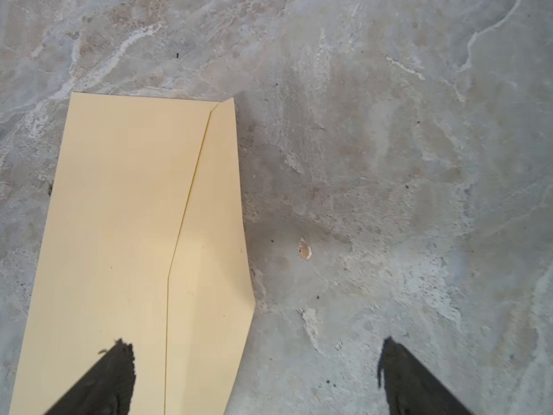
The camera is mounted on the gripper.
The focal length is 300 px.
**I need the approach-axis distance from the fingertips to the tan envelope at (x=144, y=275). Use meters. Number only.**
0.090

**Measure the sideways offset of the tan envelope at (x=144, y=275) from the jaws. Use meters. Number only. Use signs: + is right.**
-0.070

